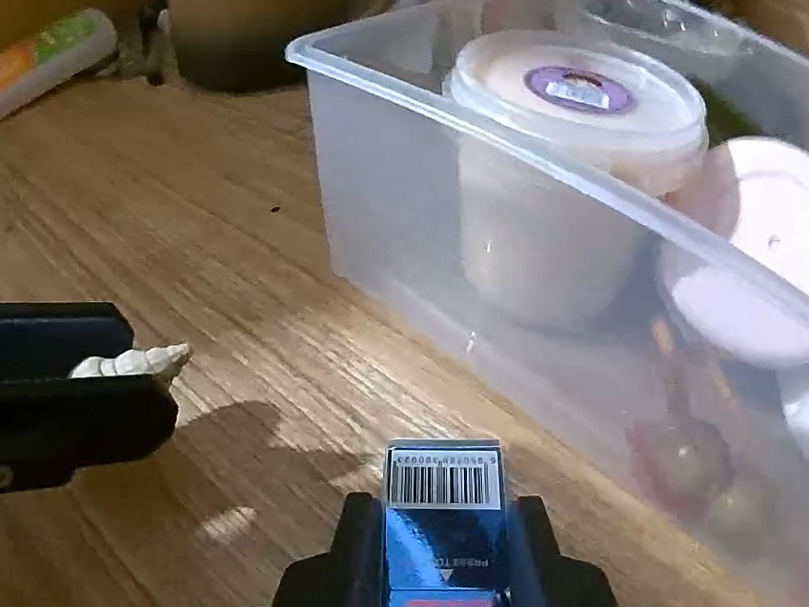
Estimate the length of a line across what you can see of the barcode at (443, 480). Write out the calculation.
Actual span: about 2.4 cm
Opposite edges: (388, 480), (498, 480)
Span in pixels = 498 - 388 = 110 px
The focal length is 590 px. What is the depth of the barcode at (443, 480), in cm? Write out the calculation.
Depth = focal length * actual span / span in pixels = 590 * 2.4 / 110 = 12.9 cm
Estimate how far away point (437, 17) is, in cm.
14.5
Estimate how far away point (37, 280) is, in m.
0.169
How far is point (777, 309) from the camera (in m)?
0.079
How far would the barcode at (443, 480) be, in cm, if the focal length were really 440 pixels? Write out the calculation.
Depth = focal length * actual span / span in pixels = 440 * 2.4 / 110 = 9.6 cm
